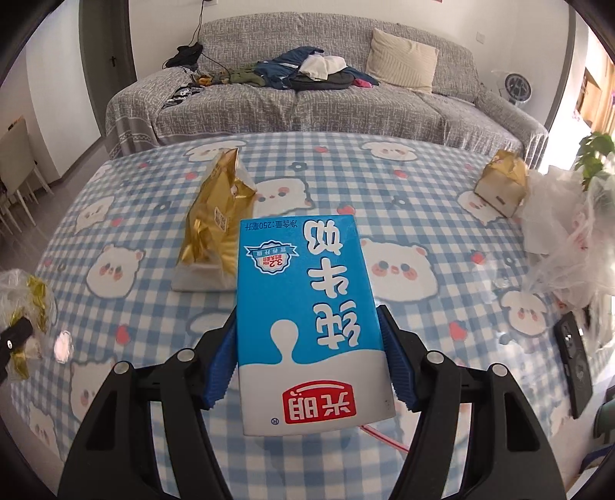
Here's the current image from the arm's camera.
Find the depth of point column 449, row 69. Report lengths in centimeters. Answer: 104 cm.
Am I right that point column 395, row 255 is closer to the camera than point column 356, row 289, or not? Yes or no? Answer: No.
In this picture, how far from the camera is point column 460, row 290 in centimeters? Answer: 23 cm.
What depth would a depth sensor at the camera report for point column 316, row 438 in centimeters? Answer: 14 cm.
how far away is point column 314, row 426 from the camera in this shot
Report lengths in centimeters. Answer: 7 cm.
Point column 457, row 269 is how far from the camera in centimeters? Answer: 24 cm.
